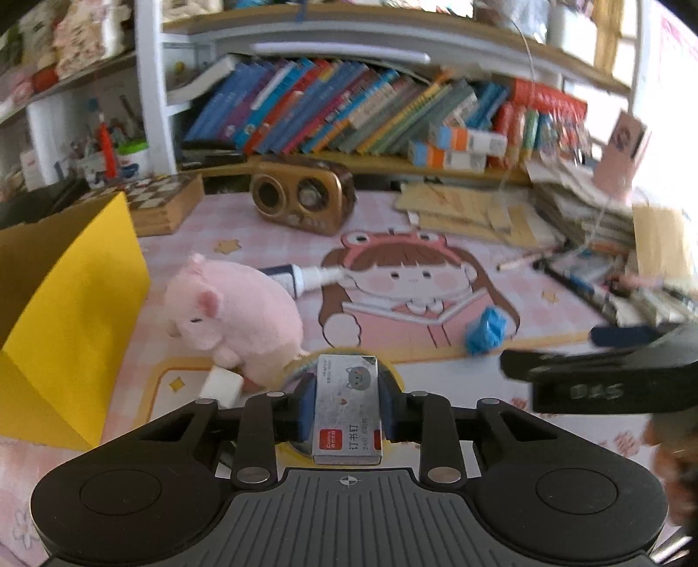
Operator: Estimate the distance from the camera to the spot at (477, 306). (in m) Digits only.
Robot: 0.319
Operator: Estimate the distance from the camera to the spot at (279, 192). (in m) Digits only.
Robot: 0.392
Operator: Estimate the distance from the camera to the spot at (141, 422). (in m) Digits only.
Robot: 0.201
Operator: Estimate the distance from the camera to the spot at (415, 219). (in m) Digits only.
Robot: 0.454
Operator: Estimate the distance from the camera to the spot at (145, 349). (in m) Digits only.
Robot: 0.256
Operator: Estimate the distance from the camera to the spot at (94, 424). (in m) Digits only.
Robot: 0.178
